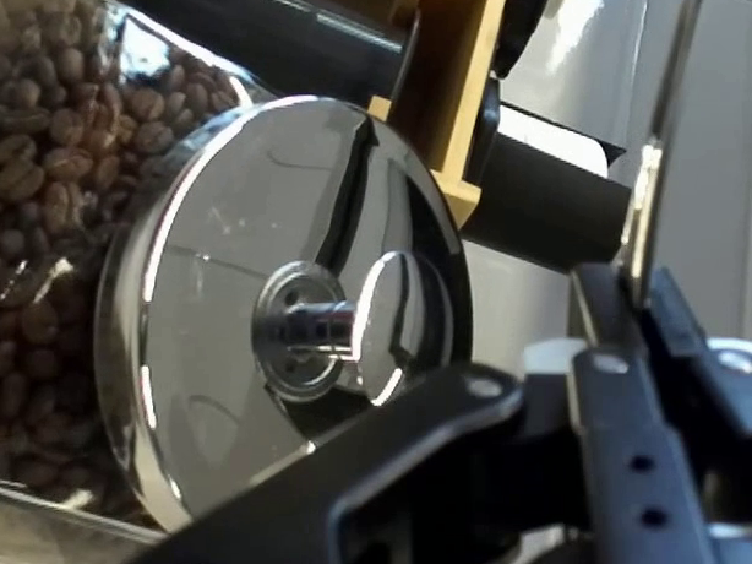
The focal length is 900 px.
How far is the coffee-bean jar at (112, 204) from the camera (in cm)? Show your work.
Physical size ~ 12.5 cm
Opposite edges: (34, 506), (159, 27)
Apparent size = sqrt((159 - 34)**2 + (506 - 27)**2) = 495 px
Depth = focal length * physical size / apparent size = 900 * 12.5 / 495 = 22.7 cm
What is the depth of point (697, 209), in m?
0.566
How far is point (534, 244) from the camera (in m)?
0.417
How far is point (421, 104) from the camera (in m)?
0.413
